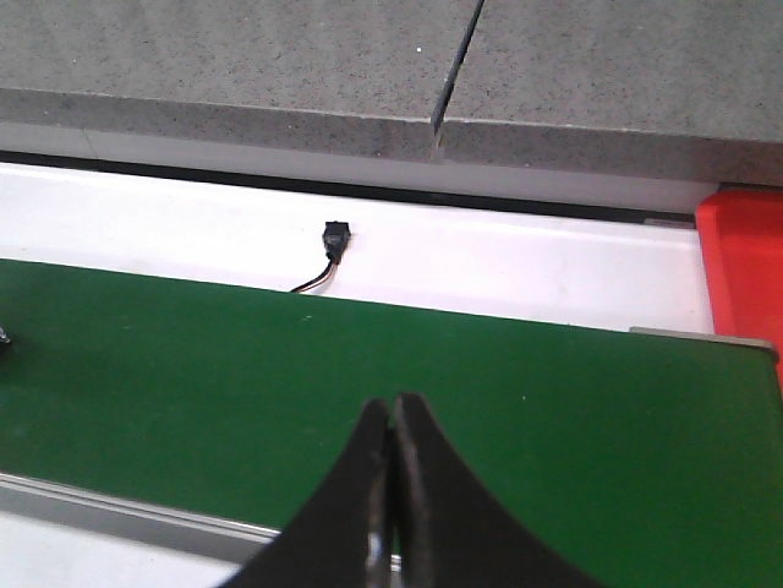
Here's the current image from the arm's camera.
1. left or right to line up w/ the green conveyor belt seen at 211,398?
Left
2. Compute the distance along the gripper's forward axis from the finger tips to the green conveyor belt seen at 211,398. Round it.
20 centimetres
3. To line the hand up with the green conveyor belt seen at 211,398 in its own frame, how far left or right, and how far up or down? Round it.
11 centimetres to the left; 11 centimetres down
